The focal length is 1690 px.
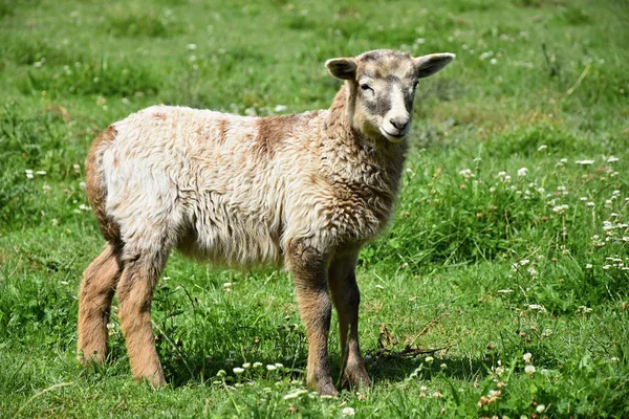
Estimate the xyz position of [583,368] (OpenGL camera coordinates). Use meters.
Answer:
(1.41, -0.83, -8.83)

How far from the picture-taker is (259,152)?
10.7 m

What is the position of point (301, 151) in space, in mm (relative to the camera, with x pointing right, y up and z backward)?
(-83, 367, -10648)

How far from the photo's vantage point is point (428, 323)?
12.2 metres

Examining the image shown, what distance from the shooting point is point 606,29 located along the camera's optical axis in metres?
25.9

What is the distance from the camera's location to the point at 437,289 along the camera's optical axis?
13.1 m

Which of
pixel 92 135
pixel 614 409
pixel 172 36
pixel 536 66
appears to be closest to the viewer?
pixel 614 409

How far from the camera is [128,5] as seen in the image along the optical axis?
97.6 feet

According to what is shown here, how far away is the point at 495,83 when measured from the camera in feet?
72.5

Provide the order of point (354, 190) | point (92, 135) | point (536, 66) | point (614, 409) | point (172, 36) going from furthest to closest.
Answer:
point (172, 36) → point (536, 66) → point (92, 135) → point (354, 190) → point (614, 409)

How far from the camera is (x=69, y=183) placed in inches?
643

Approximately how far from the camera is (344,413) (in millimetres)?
8602

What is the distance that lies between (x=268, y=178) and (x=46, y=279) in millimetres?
2802

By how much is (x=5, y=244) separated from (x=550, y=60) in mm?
10492

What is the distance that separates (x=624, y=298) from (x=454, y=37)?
13.6 meters

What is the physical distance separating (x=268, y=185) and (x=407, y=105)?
100 cm

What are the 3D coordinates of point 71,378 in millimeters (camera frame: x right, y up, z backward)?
(-1464, -1022, -10195)

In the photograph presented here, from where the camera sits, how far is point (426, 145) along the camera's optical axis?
18.1 metres

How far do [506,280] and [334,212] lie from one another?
2.99 m

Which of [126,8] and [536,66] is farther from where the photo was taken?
[126,8]

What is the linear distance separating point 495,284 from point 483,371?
2384 mm

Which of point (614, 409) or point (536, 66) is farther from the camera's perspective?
point (536, 66)

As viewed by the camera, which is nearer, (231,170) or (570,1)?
(231,170)
